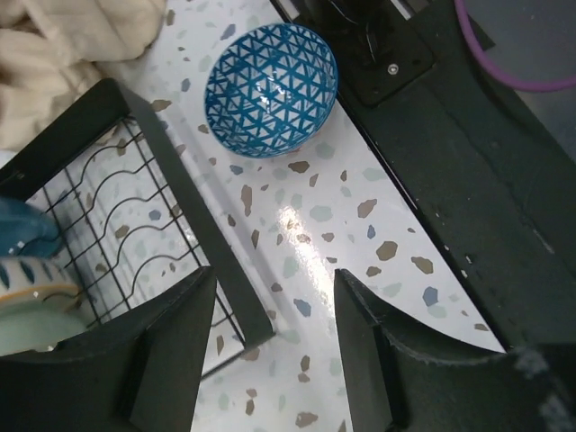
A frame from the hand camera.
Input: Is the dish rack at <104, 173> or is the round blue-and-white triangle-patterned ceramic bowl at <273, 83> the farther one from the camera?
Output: The dish rack, by depth.
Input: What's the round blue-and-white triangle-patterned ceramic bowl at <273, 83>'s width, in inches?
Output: Somewhere near 4.6 inches.
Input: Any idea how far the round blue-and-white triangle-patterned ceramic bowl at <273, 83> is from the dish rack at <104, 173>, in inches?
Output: 8.8 inches
